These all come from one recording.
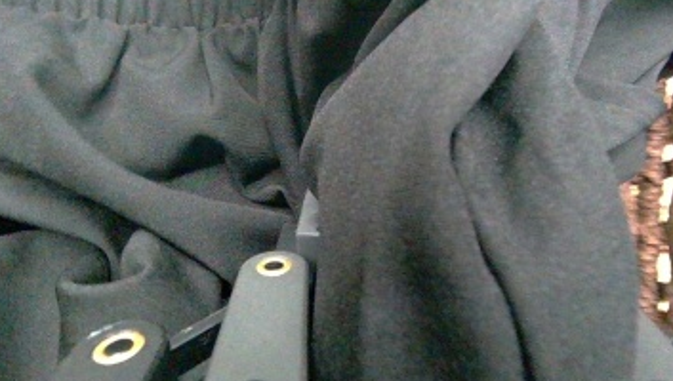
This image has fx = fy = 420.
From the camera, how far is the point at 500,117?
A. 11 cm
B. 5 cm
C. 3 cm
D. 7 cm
D. 7 cm
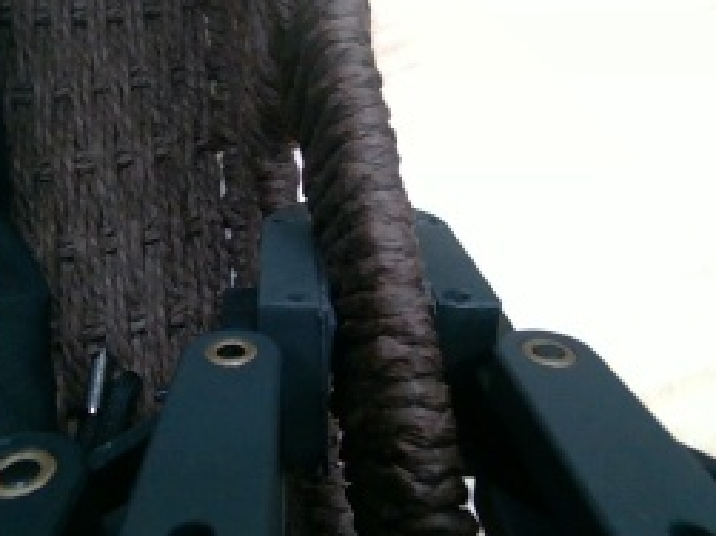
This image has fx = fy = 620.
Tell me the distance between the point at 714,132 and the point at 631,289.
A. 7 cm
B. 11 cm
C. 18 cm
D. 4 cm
A. 7 cm
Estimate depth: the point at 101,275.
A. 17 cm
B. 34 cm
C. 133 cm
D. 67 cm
A. 17 cm
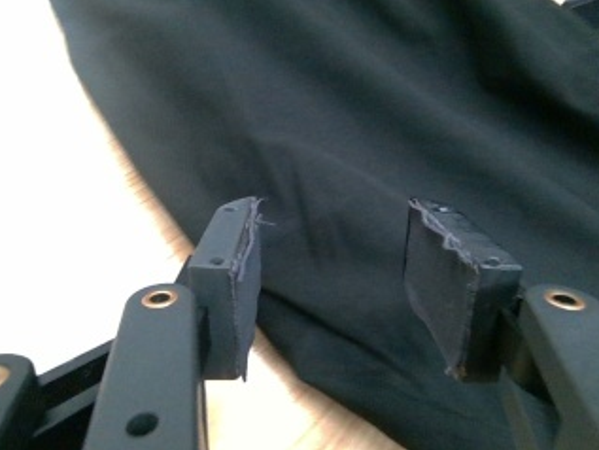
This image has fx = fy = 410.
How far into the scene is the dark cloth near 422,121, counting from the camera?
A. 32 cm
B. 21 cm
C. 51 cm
B. 21 cm
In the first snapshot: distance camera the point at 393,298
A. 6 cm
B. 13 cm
A. 6 cm
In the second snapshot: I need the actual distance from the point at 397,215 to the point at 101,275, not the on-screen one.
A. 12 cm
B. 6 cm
A. 12 cm
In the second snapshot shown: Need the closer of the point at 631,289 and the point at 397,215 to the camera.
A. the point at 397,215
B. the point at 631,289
A. the point at 397,215
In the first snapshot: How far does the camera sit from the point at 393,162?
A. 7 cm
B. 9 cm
A. 7 cm
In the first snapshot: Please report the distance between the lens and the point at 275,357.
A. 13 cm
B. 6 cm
B. 6 cm
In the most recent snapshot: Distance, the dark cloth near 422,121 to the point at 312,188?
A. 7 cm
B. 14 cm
A. 7 cm
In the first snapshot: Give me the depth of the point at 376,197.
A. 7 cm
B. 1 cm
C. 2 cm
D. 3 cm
A. 7 cm
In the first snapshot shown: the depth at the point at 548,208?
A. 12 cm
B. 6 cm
B. 6 cm
